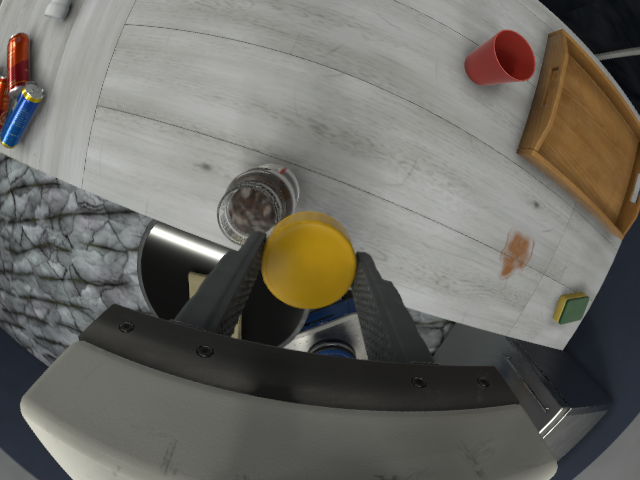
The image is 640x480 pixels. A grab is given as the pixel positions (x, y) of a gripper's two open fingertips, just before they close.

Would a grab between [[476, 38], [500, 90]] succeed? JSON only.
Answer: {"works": true}

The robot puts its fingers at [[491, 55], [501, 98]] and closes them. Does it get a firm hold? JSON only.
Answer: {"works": false, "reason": "slips"}

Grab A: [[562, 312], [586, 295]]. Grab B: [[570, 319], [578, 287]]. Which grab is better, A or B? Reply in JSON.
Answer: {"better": "B", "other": "finger_hits_object"}

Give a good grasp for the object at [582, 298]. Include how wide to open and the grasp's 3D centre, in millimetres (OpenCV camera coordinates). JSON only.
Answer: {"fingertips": [[553, 322], [565, 290]], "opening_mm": 86, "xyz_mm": [554, 156, 489]}

